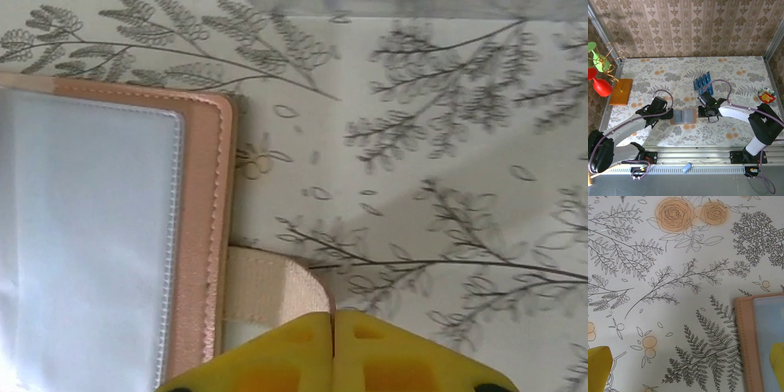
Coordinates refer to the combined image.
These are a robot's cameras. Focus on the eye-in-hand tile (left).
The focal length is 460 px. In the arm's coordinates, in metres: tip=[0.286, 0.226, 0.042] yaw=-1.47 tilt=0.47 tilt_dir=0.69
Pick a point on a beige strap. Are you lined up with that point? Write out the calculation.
Beige strap: pixel (282, 285)
Spot straight below the gripper: (359, 289)
Offset right in the image ≈ -0.021 m
Offset up in the image ≈ 0.000 m
Image right, in the arm's axes = (cos(yaw), sin(yaw)) = (cos(-1.47), sin(-1.47)) = (0.101, -0.995)
Image up, in the arm's axes = (-sin(yaw), cos(yaw)) = (0.995, 0.101)
Move = offset right * image right + offset up * image up = -0.021 * (0.101, -0.995) + 0.000 * (0.995, 0.101) = (-0.002, 0.021) m
Target = tip + move = (0.286, 0.226) + (-0.002, 0.021) = (0.284, 0.247) m
Distance to move = sqrt((-0.002)^2 + 0.021^2) = 0.021 m
Lined up (within 0.02 m)? 0.021 >= 0.02, so no
